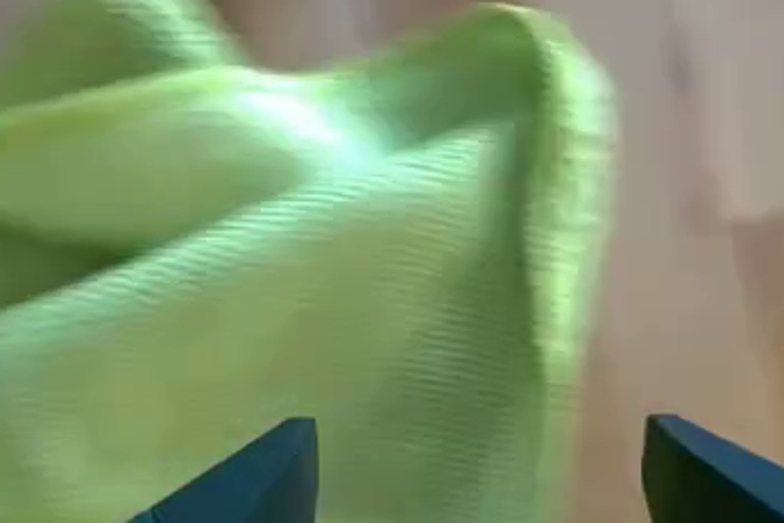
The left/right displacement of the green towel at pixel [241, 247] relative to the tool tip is 4.6 cm left.
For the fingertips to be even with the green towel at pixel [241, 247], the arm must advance 4.5 cm.
